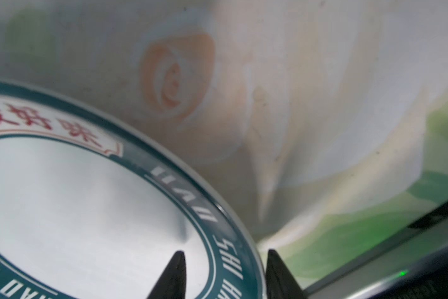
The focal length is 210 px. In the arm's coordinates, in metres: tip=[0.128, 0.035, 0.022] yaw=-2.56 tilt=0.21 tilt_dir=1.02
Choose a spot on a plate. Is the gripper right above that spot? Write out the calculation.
Plate: at (58, 208)
Spot straight below the gripper: (219, 260)
Error right in the image ≈ -0.076 m
Error up in the image ≈ 0.014 m
Image right, in the arm's axes = (cos(yaw), sin(yaw)) = (cos(-2.56), sin(-2.56)) = (-0.836, -0.549)
Image up, in the arm's axes = (-sin(yaw), cos(yaw)) = (0.549, -0.836)
Move = error right * image right + error up * image up = -0.076 * (-0.836, -0.549) + 0.014 * (0.549, -0.836) = (0.071, 0.030) m
New position = tip + move = (0.128, 0.035) + (0.071, 0.030) = (0.199, 0.065) m
Length of the move = sqrt(0.071^2 + 0.030^2) = 0.077 m
Lined up (within 0.02 m)? 0.077 >= 0.02, so no
